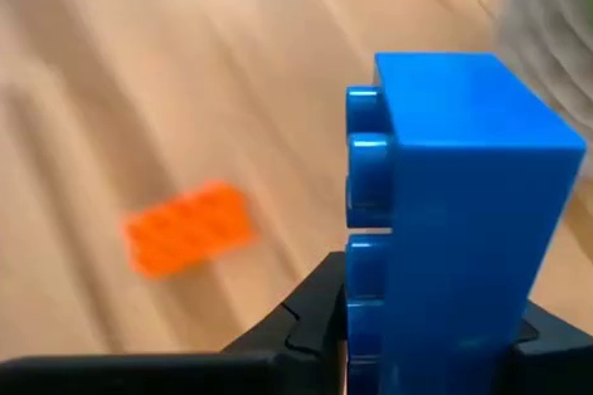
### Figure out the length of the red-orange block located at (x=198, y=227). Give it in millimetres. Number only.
68

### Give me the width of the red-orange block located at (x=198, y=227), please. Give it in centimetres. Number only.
3.6

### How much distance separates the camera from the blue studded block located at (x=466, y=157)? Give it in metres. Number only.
0.048

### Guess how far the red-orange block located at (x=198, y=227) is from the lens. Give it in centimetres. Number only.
22.4

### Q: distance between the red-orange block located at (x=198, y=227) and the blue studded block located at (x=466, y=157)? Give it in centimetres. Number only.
20.3

